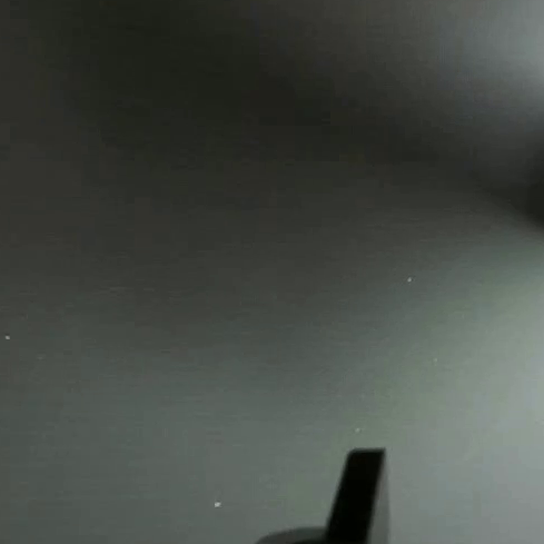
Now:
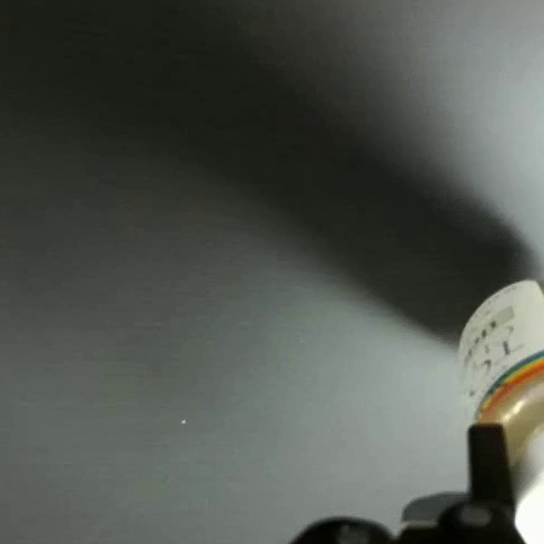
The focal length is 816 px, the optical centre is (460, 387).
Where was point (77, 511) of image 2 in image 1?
[317, 380]
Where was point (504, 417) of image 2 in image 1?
moved
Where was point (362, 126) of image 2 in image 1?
out of view
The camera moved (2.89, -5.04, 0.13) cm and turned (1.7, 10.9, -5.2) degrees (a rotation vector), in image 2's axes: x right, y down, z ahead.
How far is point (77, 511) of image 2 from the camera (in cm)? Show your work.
In image 1: (317, 380)
Lens distortion: small
With the camera's turn undone = (317, 380) rotated by (-1.7, -10.9, 5.2) degrees = (150, 384)
Shift in y = 384 - 511 = -127 px
Pixels from centre = 384 - 387 = -3 px
Depth = (focal length * move down - pixels from centre * move ahead) / shift = (816 * (-5.04) - (-3) * 0.13) / (-127) = (-4112.64 - (-0.39)) / (-127) = -4112.25 / (-127) = 32.4 cm
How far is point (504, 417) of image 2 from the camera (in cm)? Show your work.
In image 1: it moved, so can't triangulate
Depth by eye: about 17.7 cm
